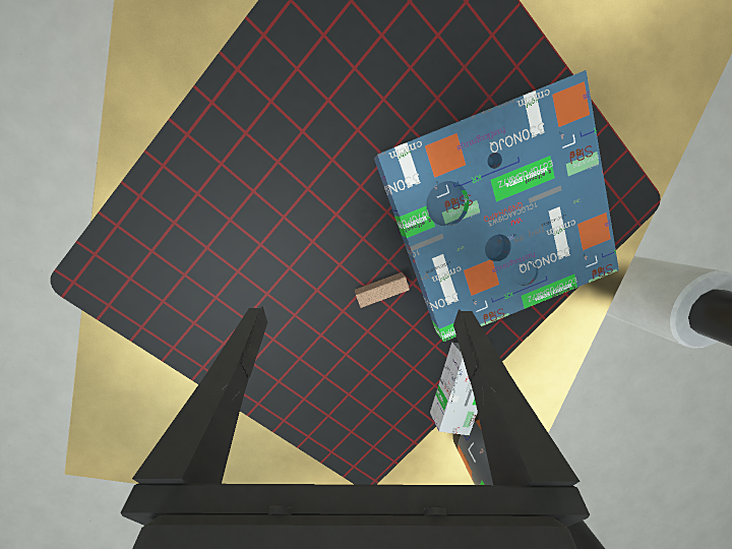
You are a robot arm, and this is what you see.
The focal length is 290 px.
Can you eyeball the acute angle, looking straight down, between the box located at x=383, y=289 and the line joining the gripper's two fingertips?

21°.

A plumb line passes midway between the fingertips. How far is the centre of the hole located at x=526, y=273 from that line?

17 cm.

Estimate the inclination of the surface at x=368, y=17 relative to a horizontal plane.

0°.

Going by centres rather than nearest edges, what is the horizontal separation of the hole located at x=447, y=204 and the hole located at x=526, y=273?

11 cm.

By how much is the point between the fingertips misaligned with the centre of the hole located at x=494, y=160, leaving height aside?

15 cm.

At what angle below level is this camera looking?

76°.

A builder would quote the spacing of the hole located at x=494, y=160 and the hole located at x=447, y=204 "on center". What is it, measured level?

5 cm.

